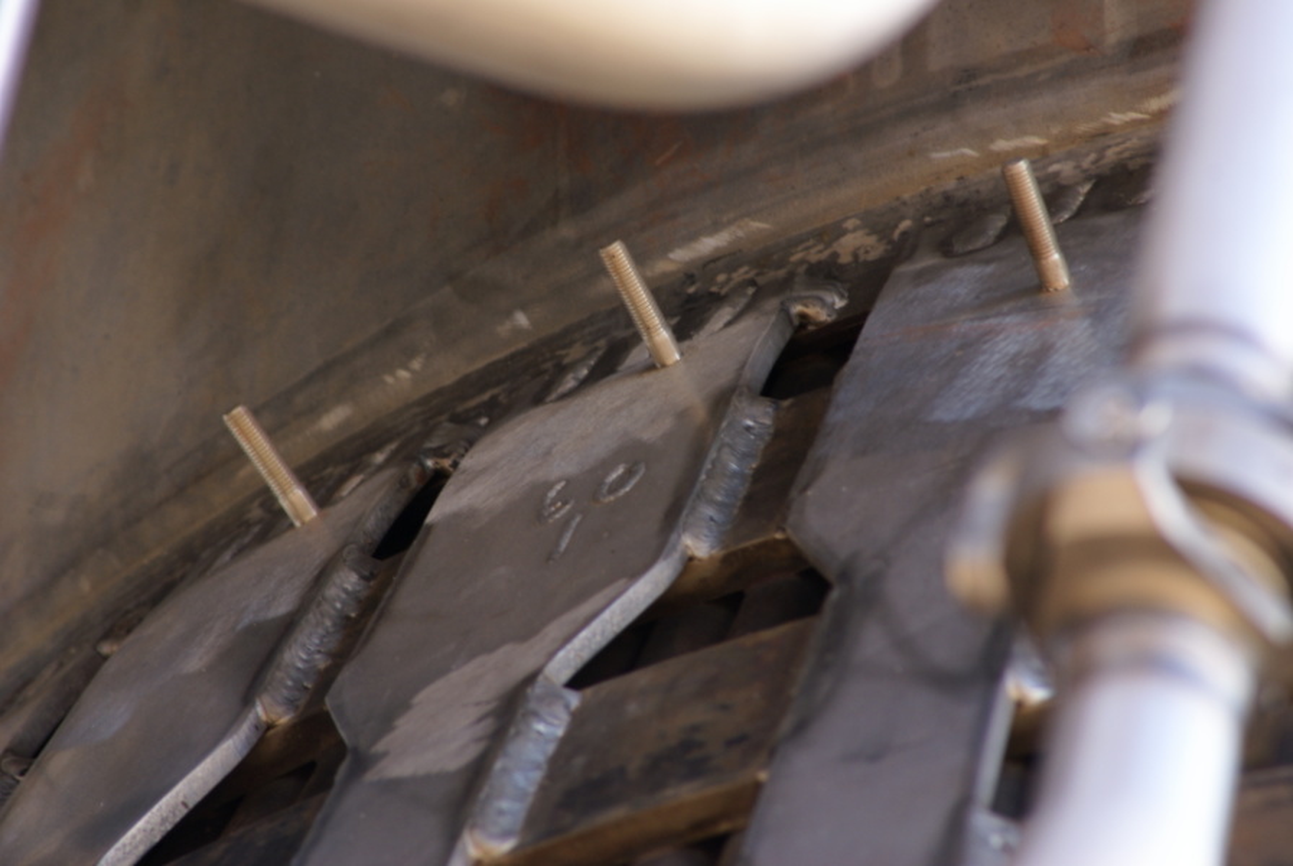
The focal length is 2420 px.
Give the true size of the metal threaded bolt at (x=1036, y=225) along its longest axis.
38 mm
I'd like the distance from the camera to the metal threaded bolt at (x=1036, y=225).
673 mm
